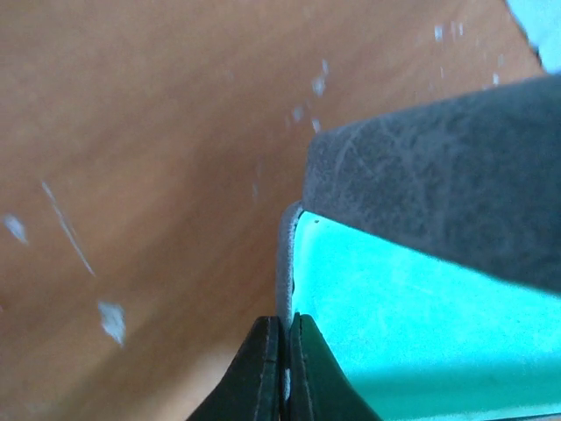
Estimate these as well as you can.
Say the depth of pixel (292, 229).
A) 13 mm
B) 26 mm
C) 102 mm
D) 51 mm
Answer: C
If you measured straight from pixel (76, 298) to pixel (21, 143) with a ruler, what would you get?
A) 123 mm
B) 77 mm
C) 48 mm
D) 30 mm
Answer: C
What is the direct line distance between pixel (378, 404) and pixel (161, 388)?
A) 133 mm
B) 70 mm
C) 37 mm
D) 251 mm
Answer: B
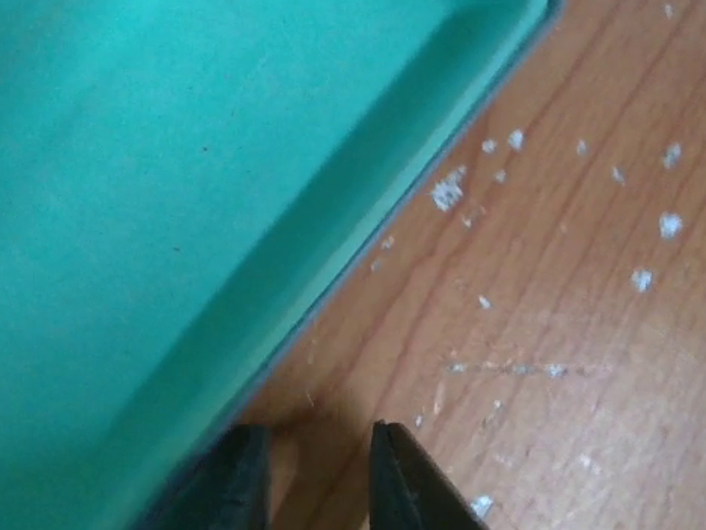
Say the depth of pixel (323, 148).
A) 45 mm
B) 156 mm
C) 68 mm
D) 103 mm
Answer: D
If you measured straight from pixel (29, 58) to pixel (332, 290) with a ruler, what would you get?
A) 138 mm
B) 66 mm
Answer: B
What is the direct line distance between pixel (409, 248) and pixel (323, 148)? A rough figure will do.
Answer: 23 mm
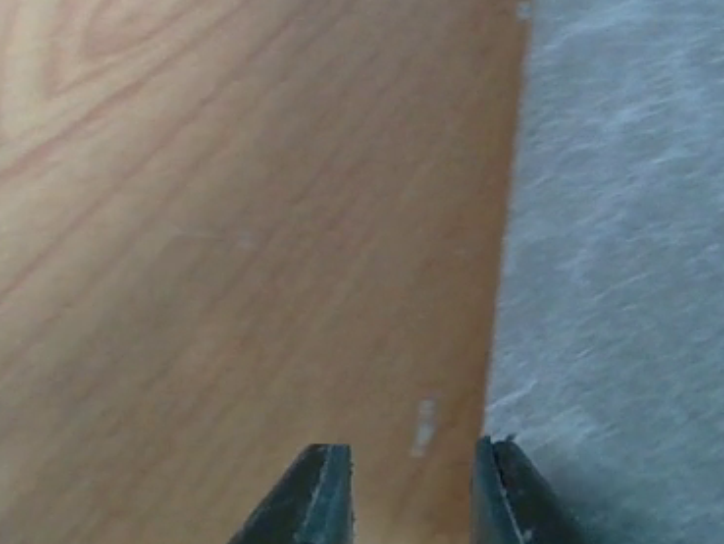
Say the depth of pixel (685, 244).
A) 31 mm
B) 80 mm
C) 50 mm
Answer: B
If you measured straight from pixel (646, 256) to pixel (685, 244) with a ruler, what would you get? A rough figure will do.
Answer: 5 mm
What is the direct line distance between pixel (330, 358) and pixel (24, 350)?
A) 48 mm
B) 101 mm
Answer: A
